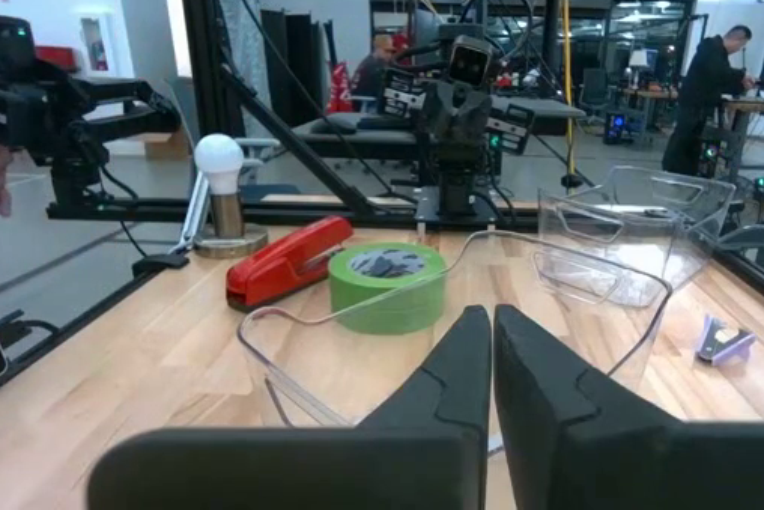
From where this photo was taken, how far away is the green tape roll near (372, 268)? around 503 millimeters
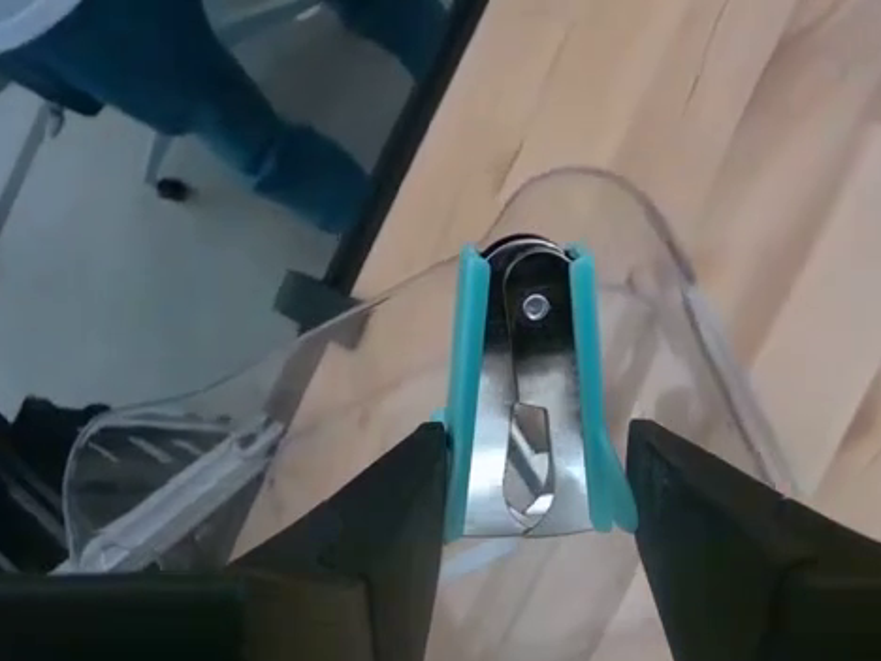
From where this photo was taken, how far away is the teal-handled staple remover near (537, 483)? around 101 millimeters
